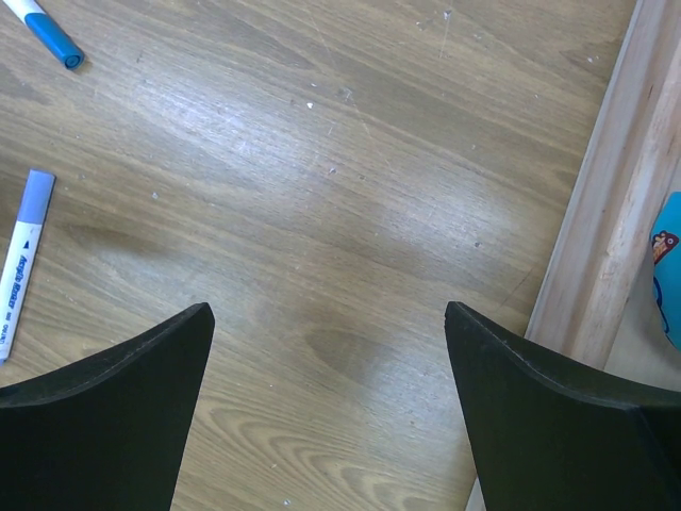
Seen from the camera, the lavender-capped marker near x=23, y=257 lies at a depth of 24.1 cm.
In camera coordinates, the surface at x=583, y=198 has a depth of 21.4 cm.
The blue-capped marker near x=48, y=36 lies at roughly 22.7 cm from the camera.
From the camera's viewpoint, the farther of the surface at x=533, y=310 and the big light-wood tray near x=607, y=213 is the surface at x=533, y=310.
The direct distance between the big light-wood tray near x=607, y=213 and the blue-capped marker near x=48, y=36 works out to 30.2 cm.
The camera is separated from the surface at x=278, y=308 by 24.4 cm.
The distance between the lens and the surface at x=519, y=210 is 23.0 cm.
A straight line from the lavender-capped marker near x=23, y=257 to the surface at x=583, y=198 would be 31.4 cm long.
